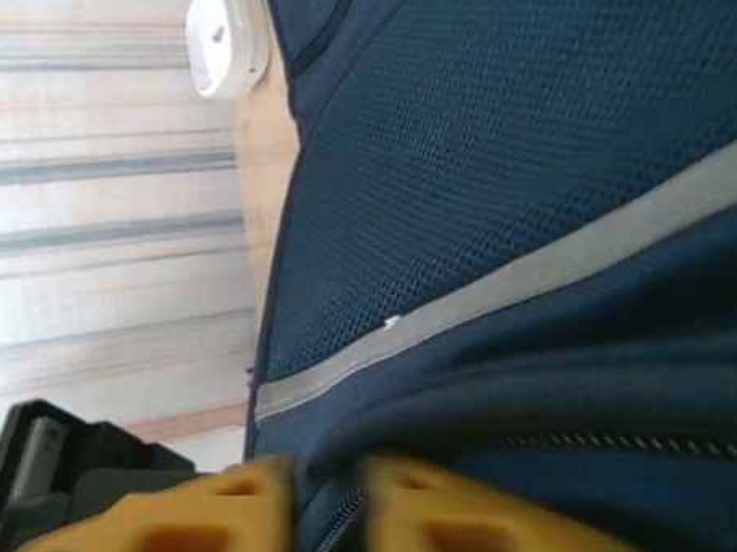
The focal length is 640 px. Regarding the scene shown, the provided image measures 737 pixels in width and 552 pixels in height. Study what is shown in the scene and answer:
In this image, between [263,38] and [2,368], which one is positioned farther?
[2,368]

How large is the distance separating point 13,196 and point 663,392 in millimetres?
702

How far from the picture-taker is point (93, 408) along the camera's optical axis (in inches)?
26.95

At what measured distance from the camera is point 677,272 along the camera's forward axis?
0.07m

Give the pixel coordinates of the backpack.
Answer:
(543, 110)

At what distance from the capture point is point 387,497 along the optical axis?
7.6cm

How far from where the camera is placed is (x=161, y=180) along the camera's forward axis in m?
0.70

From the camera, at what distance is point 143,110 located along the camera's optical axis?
0.69m

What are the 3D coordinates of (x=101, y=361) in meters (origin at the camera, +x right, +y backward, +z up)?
(-0.295, -0.685, -0.095)

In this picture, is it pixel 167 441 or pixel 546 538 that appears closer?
pixel 546 538

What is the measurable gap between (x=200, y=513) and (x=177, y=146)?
0.69 metres

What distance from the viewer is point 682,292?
0.242 ft

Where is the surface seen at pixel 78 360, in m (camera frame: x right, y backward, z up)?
(-0.316, -0.674, -0.092)

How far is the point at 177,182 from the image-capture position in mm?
708

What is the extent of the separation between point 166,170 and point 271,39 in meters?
0.24

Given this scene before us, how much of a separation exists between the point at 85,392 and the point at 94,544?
683 millimetres

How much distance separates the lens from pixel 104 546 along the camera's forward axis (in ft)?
0.21

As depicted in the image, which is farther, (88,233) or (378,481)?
(88,233)
